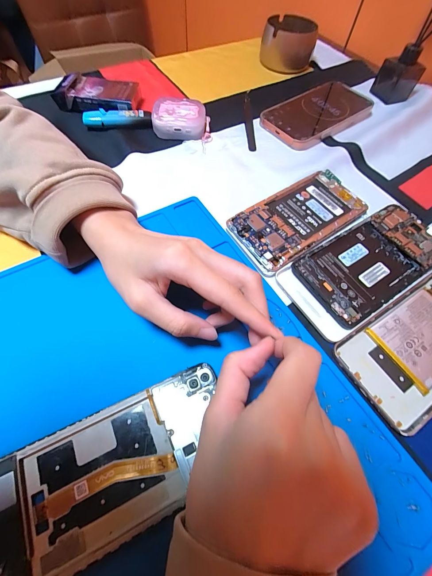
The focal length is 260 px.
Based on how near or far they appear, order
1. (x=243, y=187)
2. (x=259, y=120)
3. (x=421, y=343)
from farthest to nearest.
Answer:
(x=259, y=120)
(x=243, y=187)
(x=421, y=343)

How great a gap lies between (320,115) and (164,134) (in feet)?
0.735

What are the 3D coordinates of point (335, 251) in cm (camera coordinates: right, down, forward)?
(11.2, -3.4, 24.2)

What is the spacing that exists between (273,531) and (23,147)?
311 mm

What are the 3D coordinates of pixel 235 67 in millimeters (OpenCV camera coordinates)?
(34, -379, 441)

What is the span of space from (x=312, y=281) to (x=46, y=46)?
1.269m

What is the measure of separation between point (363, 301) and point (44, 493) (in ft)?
0.851

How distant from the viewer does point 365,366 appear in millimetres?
202

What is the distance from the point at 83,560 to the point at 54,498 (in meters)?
0.035

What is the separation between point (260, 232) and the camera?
0.244 metres

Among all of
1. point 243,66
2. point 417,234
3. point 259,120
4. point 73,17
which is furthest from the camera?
point 73,17

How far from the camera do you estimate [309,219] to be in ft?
0.854

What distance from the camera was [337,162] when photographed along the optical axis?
1.026ft

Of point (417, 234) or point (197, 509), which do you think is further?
point (417, 234)

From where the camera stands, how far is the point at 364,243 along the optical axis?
0.250 m

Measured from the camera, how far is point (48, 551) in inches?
5.46

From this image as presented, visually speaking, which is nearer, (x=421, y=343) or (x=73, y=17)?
(x=421, y=343)

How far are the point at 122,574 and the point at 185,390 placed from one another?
0.096 metres

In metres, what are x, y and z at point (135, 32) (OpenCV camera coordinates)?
(-0.305, -0.971, 0.978)

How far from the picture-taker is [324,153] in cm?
32.7

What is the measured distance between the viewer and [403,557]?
148 mm

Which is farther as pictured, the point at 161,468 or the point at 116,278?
the point at 116,278

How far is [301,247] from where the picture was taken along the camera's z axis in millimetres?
240
